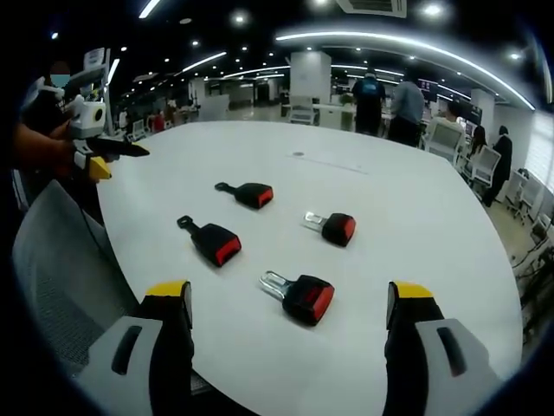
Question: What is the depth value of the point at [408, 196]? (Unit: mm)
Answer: 414mm

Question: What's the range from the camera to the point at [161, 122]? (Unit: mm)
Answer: 3578mm

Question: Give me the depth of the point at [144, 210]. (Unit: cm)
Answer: 36.1cm

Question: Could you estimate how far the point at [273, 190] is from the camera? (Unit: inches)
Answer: 17.0in

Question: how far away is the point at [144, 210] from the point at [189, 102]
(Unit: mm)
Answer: 5541mm

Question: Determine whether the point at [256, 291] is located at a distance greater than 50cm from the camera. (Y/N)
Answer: N

